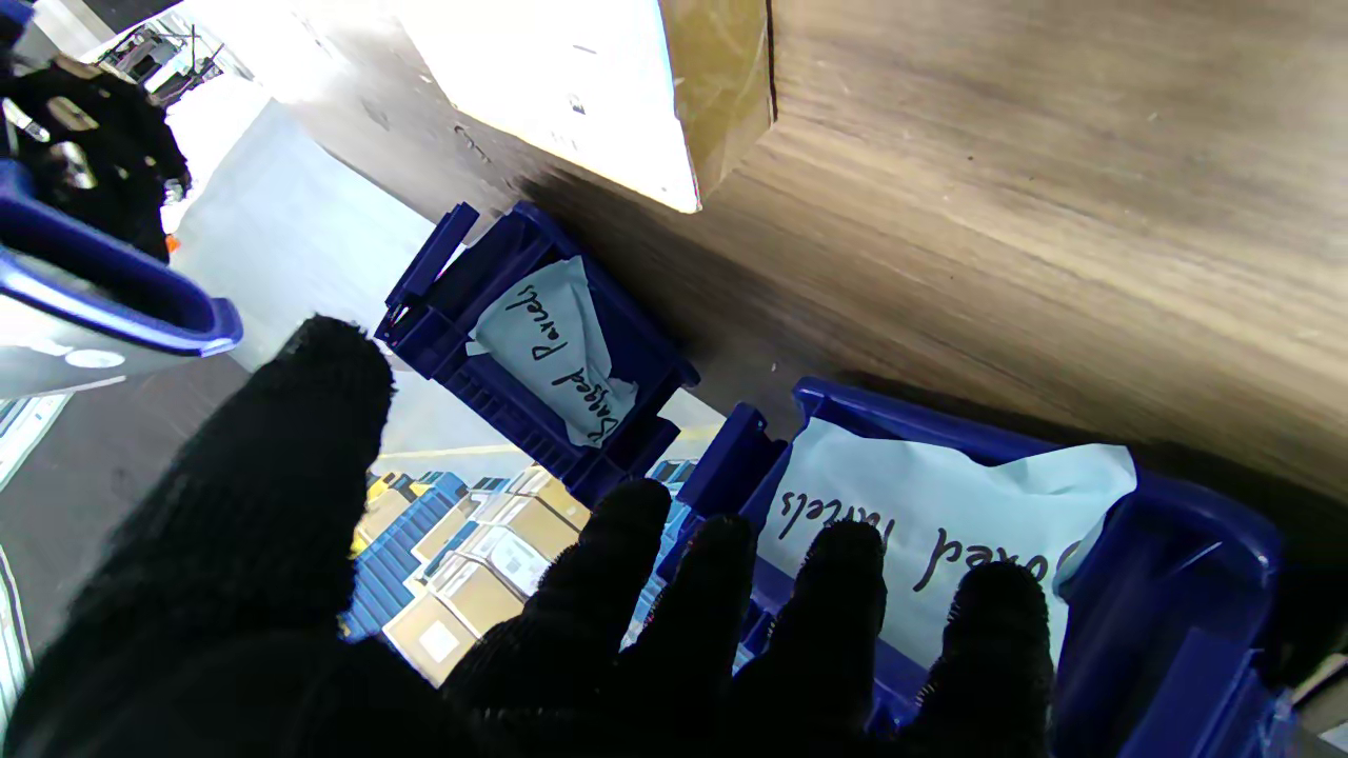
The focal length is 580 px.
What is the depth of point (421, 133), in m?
0.47
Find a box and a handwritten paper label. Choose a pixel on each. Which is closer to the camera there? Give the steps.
Box: at (625, 82), depth ≈ 15.3 cm
Handwritten paper label: at (535, 333), depth ≈ 40.5 cm
Compare the depths: 15.3 < 40.5
Closer to the camera: box
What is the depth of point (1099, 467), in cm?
19.6
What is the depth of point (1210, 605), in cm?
17.7
